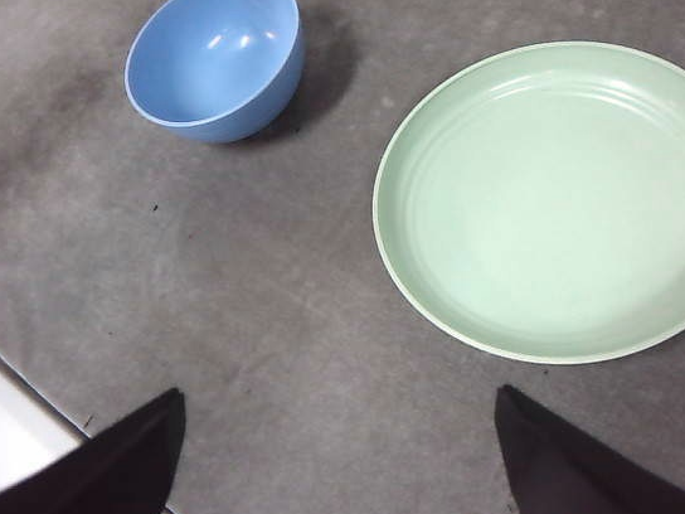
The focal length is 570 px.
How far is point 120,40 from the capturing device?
51.8 cm

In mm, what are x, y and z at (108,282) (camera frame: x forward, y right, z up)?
(411, -169, -19)

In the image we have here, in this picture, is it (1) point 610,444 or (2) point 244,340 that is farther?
(2) point 244,340

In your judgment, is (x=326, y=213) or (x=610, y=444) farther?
(x=326, y=213)

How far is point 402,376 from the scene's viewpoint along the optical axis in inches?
12.80

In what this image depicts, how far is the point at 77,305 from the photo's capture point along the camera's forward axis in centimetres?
41.1

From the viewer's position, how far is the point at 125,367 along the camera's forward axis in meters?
0.379

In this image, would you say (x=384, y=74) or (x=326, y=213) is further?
(x=384, y=74)

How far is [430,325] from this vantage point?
332mm

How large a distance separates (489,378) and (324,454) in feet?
0.334

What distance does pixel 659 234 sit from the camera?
1.015 ft

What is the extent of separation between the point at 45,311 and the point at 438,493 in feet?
1.003

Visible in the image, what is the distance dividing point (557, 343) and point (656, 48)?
205 millimetres

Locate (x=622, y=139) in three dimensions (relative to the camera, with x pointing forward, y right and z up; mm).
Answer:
(336, 164, 69)

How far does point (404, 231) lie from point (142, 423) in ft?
0.862

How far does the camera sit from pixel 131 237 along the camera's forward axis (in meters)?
0.422

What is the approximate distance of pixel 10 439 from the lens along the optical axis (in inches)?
15.06

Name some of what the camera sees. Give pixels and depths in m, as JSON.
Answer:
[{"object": "green plate", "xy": [557, 195], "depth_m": 0.336}, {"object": "blue bowl", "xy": [218, 54], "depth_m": 0.457}]
